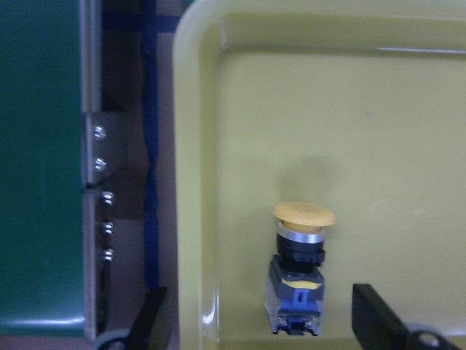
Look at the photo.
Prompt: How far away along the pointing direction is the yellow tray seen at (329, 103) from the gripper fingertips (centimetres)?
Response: 7.2

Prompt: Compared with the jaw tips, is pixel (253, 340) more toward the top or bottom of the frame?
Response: bottom

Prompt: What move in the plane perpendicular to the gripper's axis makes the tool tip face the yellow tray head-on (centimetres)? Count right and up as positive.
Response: (5.0, 10.0)

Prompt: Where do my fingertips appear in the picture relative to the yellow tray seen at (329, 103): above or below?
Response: below

